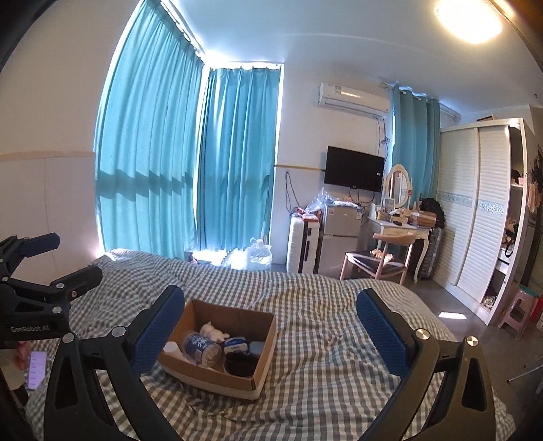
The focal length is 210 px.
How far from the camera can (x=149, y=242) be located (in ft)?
4.789

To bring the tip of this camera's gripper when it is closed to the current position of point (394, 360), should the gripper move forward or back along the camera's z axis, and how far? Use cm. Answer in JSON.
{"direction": "back", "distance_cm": 6.7}

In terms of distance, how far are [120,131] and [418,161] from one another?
3.143m

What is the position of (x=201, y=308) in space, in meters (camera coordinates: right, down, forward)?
(-0.177, 0.203, 0.481)

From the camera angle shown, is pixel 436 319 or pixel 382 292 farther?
pixel 382 292

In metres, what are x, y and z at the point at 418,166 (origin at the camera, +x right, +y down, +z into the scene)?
(1.942, -0.820, 2.177)

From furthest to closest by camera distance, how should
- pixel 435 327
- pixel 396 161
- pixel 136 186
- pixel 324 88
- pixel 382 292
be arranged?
pixel 396 161
pixel 324 88
pixel 136 186
pixel 382 292
pixel 435 327

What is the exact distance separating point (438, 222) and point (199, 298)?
9.003 feet

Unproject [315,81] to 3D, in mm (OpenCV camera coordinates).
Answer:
(534, -1779, 2054)

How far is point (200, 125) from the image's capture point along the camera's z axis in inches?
85.62

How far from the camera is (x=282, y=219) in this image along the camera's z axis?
2.468 meters

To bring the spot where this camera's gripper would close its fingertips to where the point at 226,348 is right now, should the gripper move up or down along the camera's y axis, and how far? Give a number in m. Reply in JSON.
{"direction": "down", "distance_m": 0.229}

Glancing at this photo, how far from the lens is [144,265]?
2.439ft

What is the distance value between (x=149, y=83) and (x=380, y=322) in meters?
1.757

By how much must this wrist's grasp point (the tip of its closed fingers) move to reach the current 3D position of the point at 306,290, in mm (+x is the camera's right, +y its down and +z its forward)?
(121, 182, 576)

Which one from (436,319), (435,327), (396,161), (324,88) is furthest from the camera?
(396,161)

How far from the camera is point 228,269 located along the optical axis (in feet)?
2.715

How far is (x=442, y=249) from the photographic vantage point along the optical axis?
207.0cm

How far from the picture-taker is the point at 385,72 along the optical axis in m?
1.705

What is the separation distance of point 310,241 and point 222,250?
3.790 feet

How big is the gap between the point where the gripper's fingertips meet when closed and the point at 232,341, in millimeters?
382

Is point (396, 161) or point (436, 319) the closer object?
point (436, 319)

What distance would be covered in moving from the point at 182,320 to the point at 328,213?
182.4cm

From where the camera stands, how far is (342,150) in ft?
7.093

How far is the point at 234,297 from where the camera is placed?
2.151ft

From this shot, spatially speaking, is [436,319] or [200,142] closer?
[436,319]

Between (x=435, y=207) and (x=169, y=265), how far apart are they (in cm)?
289.1
